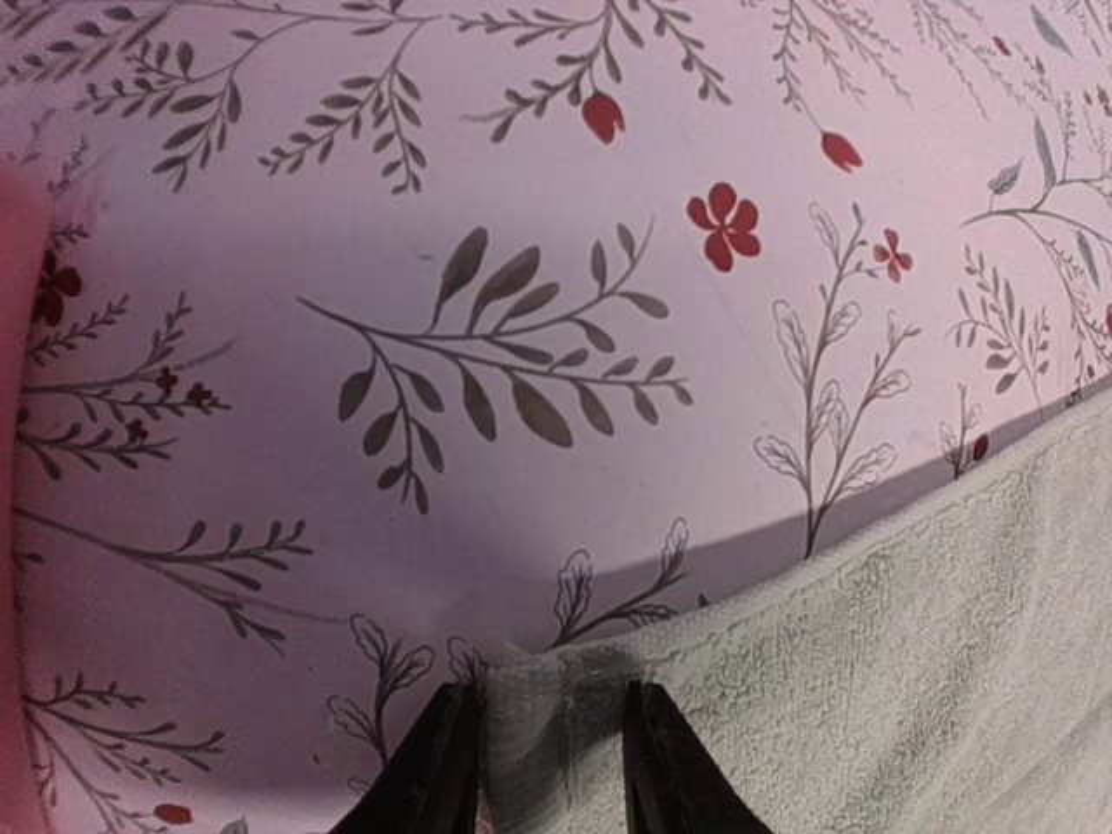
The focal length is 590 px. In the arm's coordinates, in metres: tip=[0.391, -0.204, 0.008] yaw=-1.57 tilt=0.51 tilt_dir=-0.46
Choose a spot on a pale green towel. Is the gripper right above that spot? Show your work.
Pale green towel: at (913, 685)
Going straight down, the gripper lands at: (549, 702)
Gap right in the picture ~ 0.090 m
Gap up in the picture ~ -0.015 m, after correcting for the viewing angle (in raw pixels, the point is above the landing spot)
Picture right, in the arm's axes = (cos(yaw), sin(yaw)) = (cos(-1.57), sin(-1.57)) = (0.001, -1.000)
Picture up, in the arm's axes = (-sin(yaw), cos(yaw)) = (1.000, 0.001)
Move = gap right * picture right + gap up * picture up = 0.090 * (0.001, -1.000) + (-0.015) * (1.000, 0.001) = (-0.015, -0.090) m
New position = tip + move = (0.391, -0.204) + (-0.015, -0.090) = (0.376, -0.294) m
Length of the move = sqrt((-0.015)**2 + (-0.090)**2) = 0.091 m
Lined up (within 0.02 m)? 0.091 >= 0.02, so no
